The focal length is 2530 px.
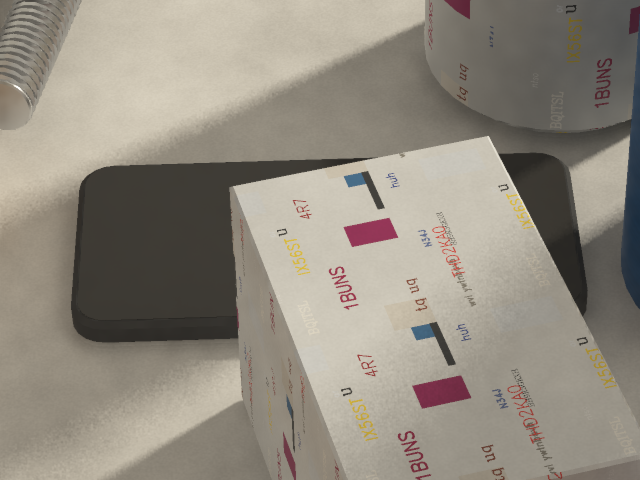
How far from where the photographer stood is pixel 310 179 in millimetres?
641

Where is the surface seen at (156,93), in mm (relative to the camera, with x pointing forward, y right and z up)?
(791, -51, 46)

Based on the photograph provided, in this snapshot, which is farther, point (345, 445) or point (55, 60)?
point (55, 60)

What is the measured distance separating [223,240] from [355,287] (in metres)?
0.12

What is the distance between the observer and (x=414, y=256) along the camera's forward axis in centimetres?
61.8

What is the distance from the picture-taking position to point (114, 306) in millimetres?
708

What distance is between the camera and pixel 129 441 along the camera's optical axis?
68.0 centimetres

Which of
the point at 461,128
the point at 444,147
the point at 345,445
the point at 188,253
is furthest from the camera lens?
the point at 461,128

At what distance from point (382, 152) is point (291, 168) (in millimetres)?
33

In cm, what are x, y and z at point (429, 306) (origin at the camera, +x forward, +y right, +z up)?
(60.5, 2.6, -1.6)

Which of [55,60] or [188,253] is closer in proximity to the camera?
[188,253]

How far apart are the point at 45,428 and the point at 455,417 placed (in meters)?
0.15

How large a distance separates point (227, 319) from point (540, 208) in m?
0.10

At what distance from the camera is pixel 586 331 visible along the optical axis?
1.960ft

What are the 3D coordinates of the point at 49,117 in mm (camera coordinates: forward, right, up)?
(784, -84, 38)

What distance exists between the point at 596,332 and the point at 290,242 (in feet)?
0.40

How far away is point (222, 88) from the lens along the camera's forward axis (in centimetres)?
79.3

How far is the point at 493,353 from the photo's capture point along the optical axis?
1.945 ft

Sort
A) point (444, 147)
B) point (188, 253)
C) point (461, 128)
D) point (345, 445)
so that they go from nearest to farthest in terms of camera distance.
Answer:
point (345, 445)
point (444, 147)
point (188, 253)
point (461, 128)

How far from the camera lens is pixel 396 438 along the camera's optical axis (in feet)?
1.88

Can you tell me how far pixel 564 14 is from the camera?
0.73 m

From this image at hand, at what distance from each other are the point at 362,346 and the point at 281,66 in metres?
0.22

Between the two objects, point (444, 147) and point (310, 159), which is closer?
point (444, 147)
